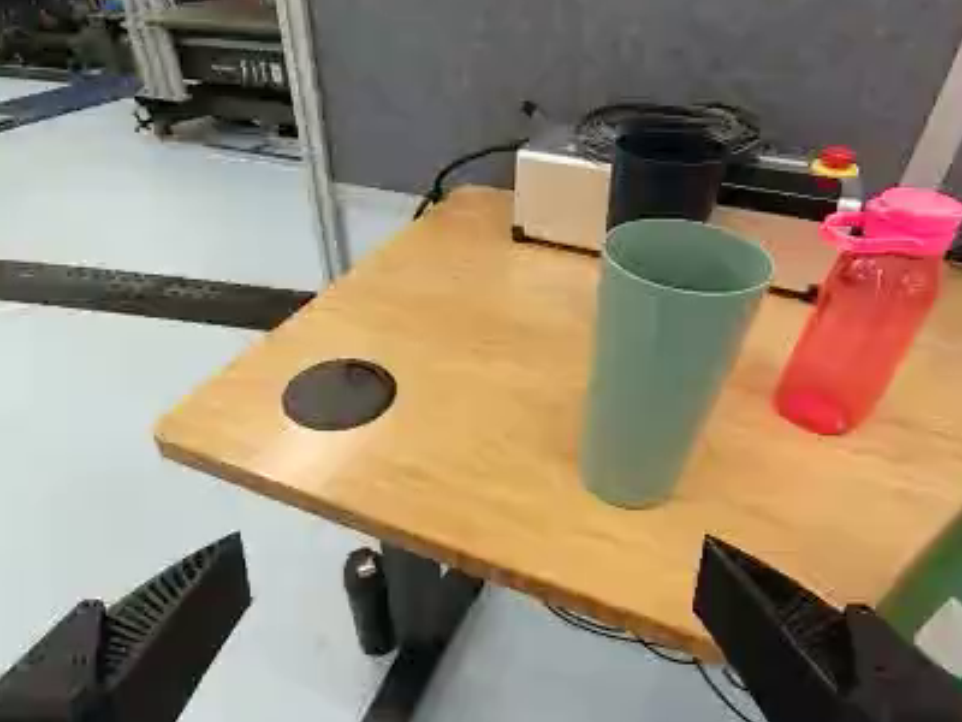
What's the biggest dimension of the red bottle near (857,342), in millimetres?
176 millimetres
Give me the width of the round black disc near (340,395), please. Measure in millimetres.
94 millimetres
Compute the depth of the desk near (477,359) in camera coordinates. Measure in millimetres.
515 millimetres
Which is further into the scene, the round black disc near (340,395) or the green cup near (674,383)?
the round black disc
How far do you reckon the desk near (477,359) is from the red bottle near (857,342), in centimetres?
28.9 centimetres
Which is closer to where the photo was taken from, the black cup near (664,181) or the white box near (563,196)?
the black cup
